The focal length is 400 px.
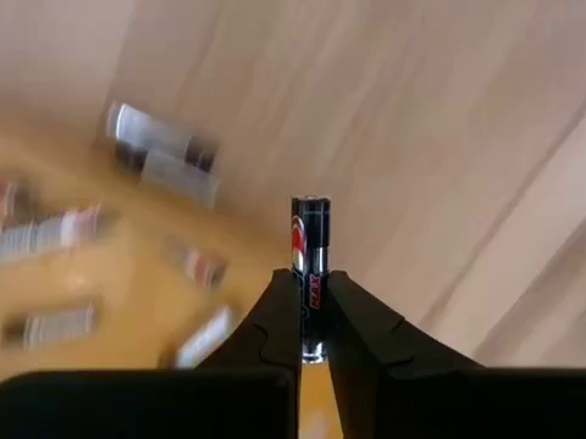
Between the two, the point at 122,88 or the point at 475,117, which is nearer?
the point at 122,88

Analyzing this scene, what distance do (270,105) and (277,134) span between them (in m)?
0.012

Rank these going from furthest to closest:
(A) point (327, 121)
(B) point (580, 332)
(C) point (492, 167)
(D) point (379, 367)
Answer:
(B) point (580, 332) > (C) point (492, 167) > (A) point (327, 121) > (D) point (379, 367)

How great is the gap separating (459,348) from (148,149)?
0.204 meters

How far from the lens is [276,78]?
0.512ft

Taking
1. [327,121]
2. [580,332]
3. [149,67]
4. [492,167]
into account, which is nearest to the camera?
[149,67]

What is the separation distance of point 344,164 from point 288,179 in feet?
0.085

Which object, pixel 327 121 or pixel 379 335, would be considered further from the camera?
pixel 327 121

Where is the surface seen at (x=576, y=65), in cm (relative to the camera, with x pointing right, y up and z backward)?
(12.4, 6.7, -17.7)

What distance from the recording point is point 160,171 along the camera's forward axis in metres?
0.162

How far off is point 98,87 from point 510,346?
0.261m

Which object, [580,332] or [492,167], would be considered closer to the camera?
[492,167]

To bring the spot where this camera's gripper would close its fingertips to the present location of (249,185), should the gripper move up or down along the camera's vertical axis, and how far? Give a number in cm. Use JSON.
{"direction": "up", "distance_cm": 3.5}

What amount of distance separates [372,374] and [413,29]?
0.144 m

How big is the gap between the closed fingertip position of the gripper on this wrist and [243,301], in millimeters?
93

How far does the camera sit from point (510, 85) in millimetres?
176

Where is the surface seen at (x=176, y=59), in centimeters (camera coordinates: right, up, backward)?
(-4.4, 6.0, -14.6)

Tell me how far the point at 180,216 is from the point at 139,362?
0.084m

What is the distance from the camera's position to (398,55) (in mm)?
161

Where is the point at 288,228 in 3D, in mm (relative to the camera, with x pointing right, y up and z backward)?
(-2, -4, -184)

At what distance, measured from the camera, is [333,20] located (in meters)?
0.151

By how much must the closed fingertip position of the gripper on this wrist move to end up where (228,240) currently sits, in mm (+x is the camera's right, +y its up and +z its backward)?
(-35, 10, -71)

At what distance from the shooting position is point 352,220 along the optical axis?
0.617 ft

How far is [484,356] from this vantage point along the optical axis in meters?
0.243

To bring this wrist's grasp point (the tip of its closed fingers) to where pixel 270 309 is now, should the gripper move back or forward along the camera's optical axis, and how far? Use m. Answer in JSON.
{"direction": "back", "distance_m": 0.029}

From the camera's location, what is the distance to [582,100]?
0.607 feet

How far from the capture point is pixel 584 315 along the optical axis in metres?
0.243
